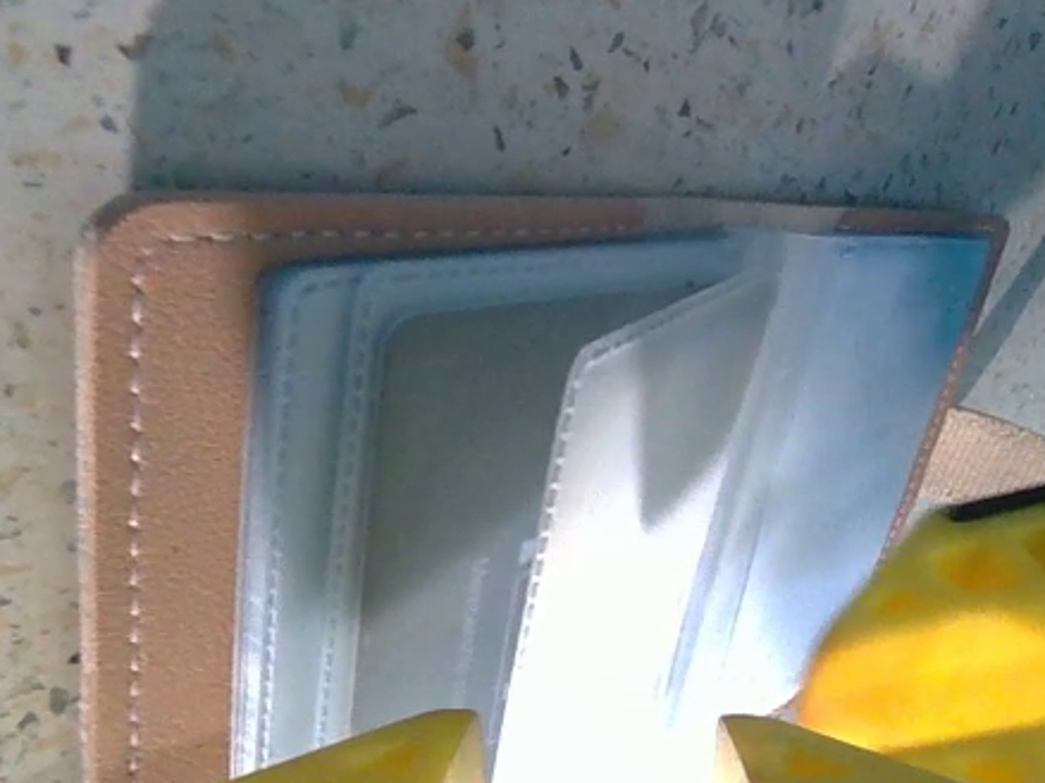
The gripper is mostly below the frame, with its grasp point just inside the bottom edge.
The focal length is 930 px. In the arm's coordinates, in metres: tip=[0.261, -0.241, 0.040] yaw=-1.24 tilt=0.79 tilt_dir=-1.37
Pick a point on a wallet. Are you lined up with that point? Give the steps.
Wallet: pixel (554, 469)
Spot straight below the gripper: (468, 653)
Error right in the image ≈ 0.014 m
Error up in the image ≈ 0.019 m
Image right, in the arm's axes = (cos(yaw), sin(yaw)) = (cos(-1.24), sin(-1.24)) = (0.325, -0.946)
Image up, in the arm's axes = (-sin(yaw), cos(yaw)) = (0.946, 0.325)
Move = error right × image right + error up × image up = 0.014 × (0.325, -0.946) + 0.019 × (0.946, 0.325) = (0.023, -0.007) m
Goal = tip + move = (0.261, -0.241) + (0.023, -0.007) = (0.284, -0.248) m
Length of the move = √(0.023² + (-0.007)²) = 0.024 m
Lined up (within 0.02 m)? 0.024 ≥ 0.02, so no
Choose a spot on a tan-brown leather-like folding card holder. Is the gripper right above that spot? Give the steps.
Tan-brown leather-like folding card holder: pixel (172, 268)
Spot straight below the gripper: (468, 653)
Error right in the image ≈ -0.020 m
Error up in the image ≈ 0.052 m
Image right, in the arm's axes = (cos(yaw), sin(yaw)) = (cos(-1.24), sin(-1.24)) = (0.325, -0.946)
Image up, in the arm's axes = (-sin(yaw), cos(yaw)) = (0.946, 0.325)
Move = error right × image right + error up × image up = -0.020 × (0.325, -0.946) + 0.052 × (0.946, 0.325) = (0.043, 0.036) m
Goal = tip + move = (0.261, -0.241) + (0.043, 0.036) = (0.304, -0.205) m
Length of the move = √(0.043² + 0.036²) = 0.056 m
Lined up (within 0.02 m)? 0.056 ≥ 0.02, so no
